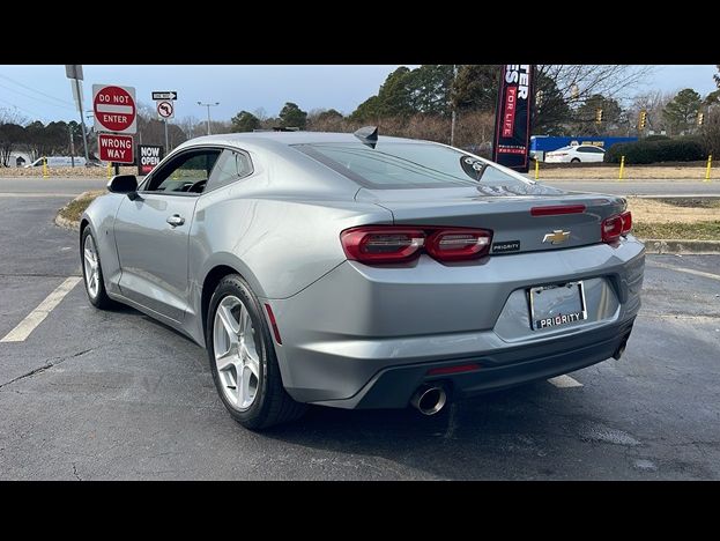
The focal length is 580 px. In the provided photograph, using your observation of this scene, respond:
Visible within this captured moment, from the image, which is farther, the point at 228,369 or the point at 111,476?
the point at 228,369

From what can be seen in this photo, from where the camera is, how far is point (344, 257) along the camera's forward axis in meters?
2.41

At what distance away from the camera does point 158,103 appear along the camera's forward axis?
1526 centimetres

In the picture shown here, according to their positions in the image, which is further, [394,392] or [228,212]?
[228,212]

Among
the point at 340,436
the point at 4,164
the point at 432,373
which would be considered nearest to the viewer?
the point at 432,373

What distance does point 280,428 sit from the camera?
306 cm

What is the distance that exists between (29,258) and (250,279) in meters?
6.02

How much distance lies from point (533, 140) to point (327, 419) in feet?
145

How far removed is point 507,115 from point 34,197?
12.4m

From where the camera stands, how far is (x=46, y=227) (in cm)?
1024

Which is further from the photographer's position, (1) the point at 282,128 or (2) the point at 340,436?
(1) the point at 282,128

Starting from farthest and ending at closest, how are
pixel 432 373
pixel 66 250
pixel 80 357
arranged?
pixel 66 250 → pixel 80 357 → pixel 432 373

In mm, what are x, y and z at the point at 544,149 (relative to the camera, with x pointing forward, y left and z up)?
(45086, -14363, 9378)

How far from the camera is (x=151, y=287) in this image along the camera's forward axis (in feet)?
13.1

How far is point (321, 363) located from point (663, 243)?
25.5ft

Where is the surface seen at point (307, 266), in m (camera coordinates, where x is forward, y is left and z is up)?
(2.54, 0.23, 0.02)

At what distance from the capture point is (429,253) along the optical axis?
96.3 inches

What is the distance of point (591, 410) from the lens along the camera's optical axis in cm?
340

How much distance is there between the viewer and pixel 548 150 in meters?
45.1

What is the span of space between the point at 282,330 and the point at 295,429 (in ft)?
2.35

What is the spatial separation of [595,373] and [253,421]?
94.2 inches

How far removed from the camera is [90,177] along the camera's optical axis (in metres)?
26.4

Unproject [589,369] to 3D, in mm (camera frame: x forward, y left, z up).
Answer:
(4054, -1609, -691)
